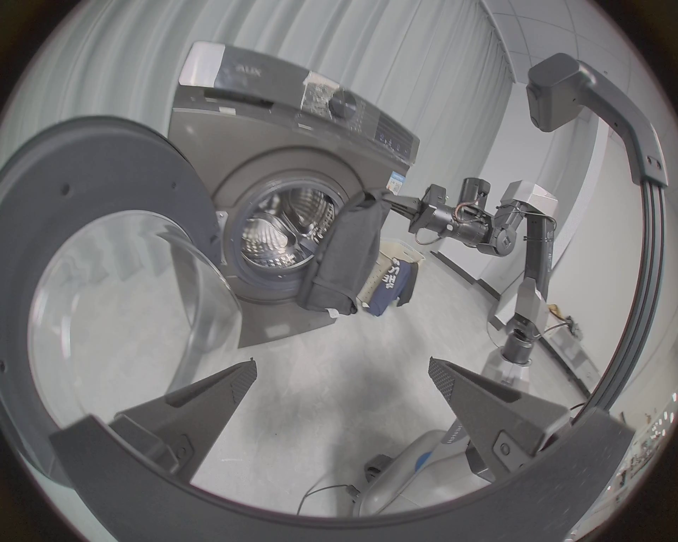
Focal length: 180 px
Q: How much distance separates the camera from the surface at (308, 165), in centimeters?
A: 36.5 cm
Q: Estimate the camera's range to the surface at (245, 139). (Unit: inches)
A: 10.3 in
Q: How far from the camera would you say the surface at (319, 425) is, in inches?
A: 19.8 in
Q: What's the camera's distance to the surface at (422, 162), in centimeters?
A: 126.6 cm
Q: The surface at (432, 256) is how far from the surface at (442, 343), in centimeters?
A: 176.6 cm
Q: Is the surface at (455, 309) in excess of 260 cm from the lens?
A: no
